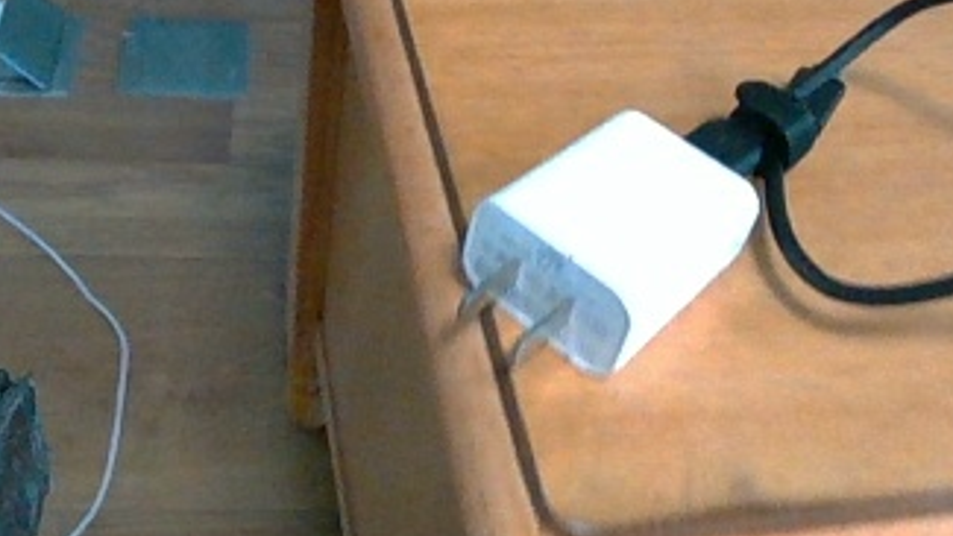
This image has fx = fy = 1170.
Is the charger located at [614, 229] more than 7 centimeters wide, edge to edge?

no

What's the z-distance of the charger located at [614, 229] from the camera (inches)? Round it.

9 inches

